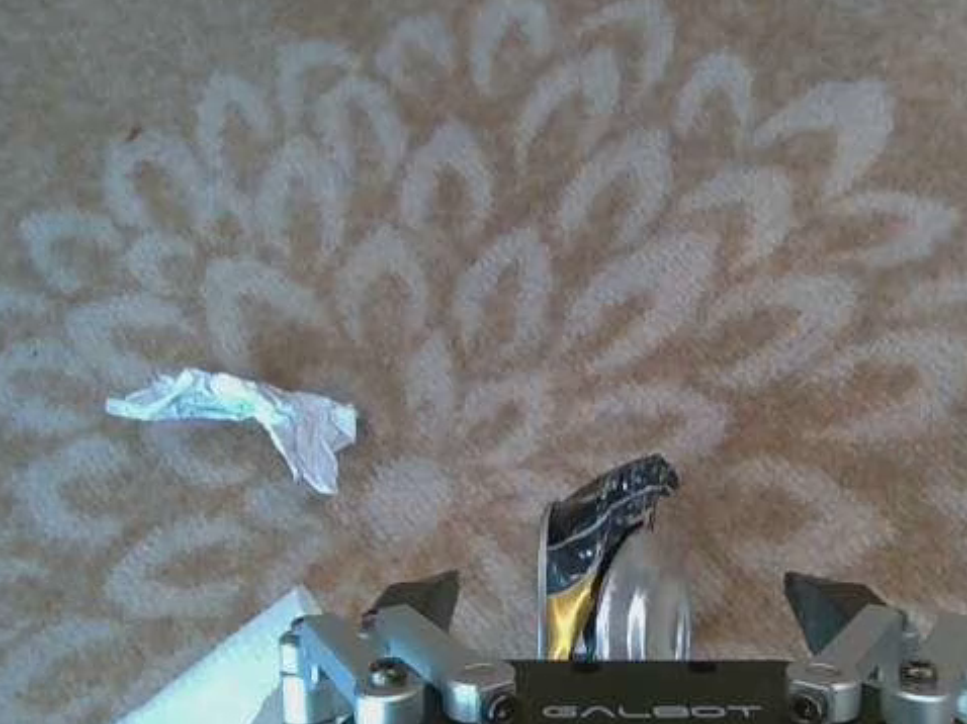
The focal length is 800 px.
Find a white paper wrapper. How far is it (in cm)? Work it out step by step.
Position in the image: (308, 425)
Opposite edges: (154, 381), (338, 450)
Apparent size = sqrt((338 - 154)^2 + (450 - 381)^2) = 197 px
Real size ≈ 7.2 cm
Depth = focal length * real size / apparent size = 800 * 7.2 / 197 = 29.2 cm
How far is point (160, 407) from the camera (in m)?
0.280
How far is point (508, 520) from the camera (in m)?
0.270
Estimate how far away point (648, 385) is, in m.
0.278
